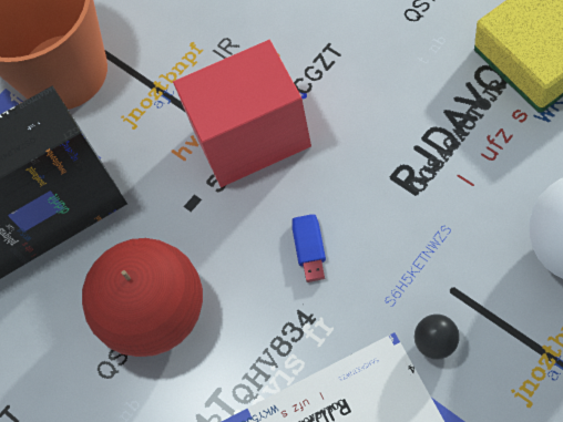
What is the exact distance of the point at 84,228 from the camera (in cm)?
64.8

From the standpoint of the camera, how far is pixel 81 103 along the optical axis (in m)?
0.688

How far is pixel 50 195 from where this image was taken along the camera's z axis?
596mm

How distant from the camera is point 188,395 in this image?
23.41 inches

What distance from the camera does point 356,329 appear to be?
0.599 m

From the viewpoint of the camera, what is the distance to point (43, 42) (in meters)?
0.711

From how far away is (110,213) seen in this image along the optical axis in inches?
25.59

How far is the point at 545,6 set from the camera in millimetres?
637

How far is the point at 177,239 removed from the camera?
0.638m
